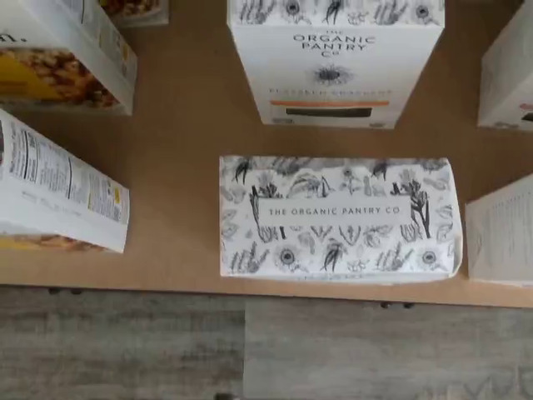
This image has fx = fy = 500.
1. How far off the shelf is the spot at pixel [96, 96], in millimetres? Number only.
46
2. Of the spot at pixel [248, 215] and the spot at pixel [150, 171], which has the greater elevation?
spot at pixel [248, 215]
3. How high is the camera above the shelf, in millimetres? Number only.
441
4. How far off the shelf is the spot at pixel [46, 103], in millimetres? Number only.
32
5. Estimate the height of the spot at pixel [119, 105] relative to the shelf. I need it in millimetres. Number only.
25
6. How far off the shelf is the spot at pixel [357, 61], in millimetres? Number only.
134
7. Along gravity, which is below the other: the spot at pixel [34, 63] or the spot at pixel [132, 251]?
spot at pixel [132, 251]
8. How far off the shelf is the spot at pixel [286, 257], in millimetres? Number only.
184
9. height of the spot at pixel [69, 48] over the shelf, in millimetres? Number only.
129
